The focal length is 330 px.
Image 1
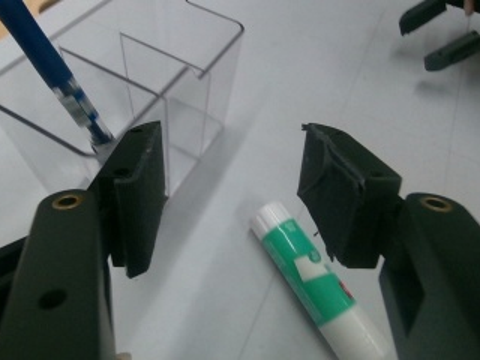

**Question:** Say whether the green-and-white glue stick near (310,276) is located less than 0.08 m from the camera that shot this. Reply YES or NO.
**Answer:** NO

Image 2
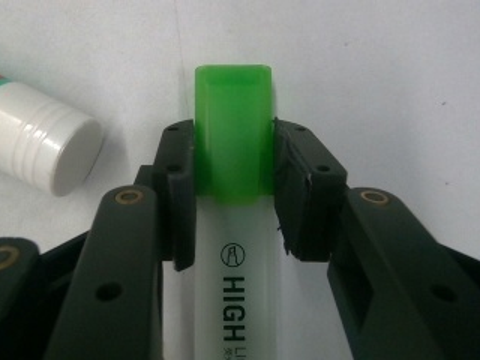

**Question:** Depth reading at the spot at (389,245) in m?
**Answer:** about 0.066 m

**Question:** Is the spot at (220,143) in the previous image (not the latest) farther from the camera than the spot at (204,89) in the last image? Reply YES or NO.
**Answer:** YES

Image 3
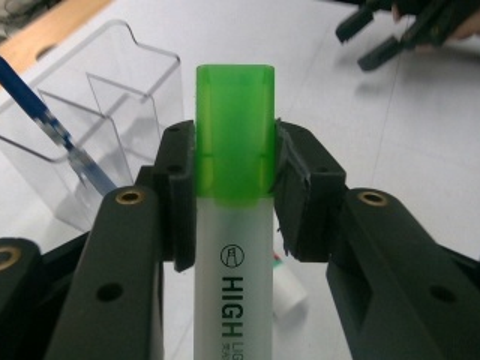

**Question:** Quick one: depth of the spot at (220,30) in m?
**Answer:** about 0.423 m

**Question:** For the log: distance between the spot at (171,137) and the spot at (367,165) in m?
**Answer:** about 0.244 m

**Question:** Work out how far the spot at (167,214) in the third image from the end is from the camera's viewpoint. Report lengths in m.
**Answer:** about 0.211 m

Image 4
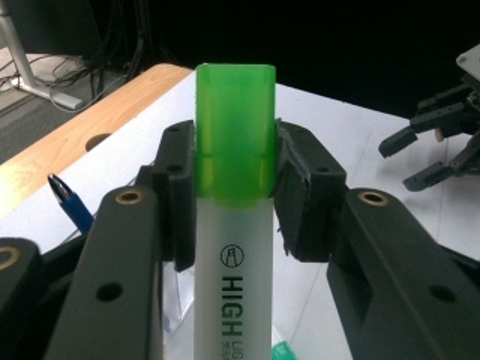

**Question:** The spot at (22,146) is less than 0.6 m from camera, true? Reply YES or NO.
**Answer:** NO

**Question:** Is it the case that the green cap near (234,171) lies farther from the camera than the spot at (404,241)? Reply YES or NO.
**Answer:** YES

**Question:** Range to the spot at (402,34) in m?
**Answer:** about 0.911 m

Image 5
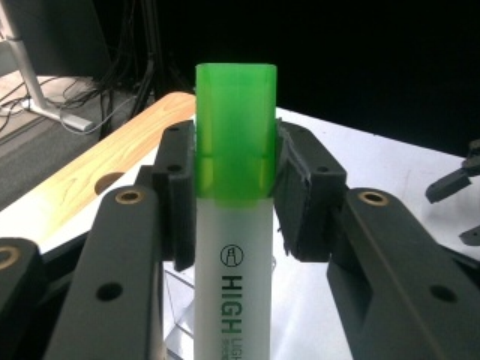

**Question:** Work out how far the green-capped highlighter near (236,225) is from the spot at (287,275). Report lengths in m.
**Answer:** about 0.209 m

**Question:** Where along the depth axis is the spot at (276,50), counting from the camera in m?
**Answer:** about 1.091 m

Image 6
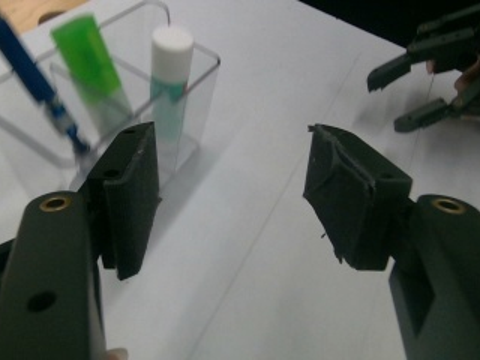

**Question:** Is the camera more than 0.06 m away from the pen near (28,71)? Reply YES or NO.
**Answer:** YES

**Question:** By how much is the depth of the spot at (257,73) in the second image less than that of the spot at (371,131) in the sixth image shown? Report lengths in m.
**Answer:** 0.249 m

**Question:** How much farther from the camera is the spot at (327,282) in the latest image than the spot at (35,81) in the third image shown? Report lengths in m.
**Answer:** 0.035 m

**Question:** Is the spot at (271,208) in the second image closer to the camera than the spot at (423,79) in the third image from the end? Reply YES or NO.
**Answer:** YES

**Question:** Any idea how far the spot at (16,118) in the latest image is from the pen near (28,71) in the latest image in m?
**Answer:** about 0.036 m

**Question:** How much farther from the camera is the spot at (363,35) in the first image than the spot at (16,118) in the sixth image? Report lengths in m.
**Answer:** 0.205 m

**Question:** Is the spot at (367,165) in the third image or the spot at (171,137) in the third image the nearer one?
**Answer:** the spot at (171,137) in the third image

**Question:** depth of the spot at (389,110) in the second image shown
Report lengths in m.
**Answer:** about 0.113 m

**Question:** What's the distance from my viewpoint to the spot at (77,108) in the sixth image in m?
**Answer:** about 0.174 m

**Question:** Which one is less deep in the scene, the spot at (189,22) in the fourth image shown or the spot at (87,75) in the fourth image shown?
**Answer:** the spot at (189,22) in the fourth image shown

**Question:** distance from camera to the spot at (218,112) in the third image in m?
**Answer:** about 0.100 m

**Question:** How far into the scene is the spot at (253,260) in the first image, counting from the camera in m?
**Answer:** about 0.204 m

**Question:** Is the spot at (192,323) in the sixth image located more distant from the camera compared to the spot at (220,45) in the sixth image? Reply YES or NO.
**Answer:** NO

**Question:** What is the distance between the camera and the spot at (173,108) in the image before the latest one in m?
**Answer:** about 0.548 m

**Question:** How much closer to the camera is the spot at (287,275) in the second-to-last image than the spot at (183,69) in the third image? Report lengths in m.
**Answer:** 0.072 m

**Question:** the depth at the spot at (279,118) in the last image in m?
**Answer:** about 0.321 m

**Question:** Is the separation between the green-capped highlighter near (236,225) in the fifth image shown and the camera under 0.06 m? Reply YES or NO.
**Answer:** NO

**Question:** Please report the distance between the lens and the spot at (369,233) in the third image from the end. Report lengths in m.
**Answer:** about 0.070 m

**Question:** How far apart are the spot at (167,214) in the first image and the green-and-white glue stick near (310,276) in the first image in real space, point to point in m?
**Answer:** about 0.096 m

